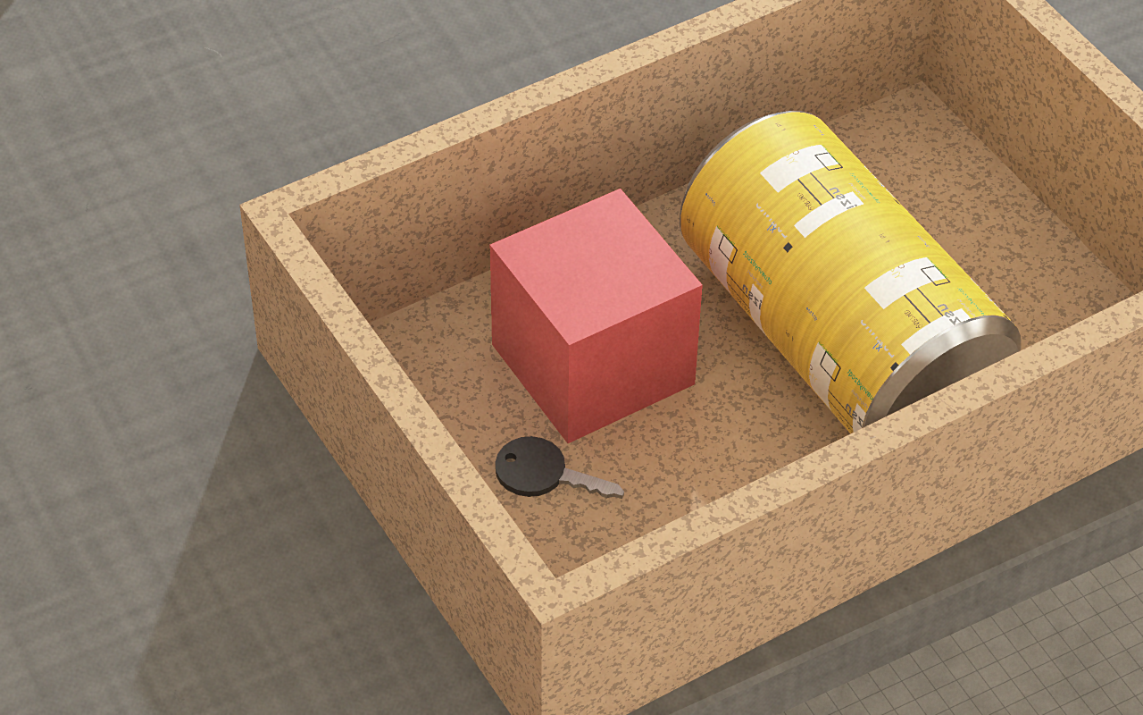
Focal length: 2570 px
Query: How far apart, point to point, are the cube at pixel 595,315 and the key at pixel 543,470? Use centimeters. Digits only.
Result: 6.0
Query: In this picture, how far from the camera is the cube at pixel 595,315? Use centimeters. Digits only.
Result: 86.6
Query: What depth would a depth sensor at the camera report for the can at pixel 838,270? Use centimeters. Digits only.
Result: 86.8
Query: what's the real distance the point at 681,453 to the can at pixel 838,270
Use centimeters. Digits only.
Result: 8.6
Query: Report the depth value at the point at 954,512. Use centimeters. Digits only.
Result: 85.8
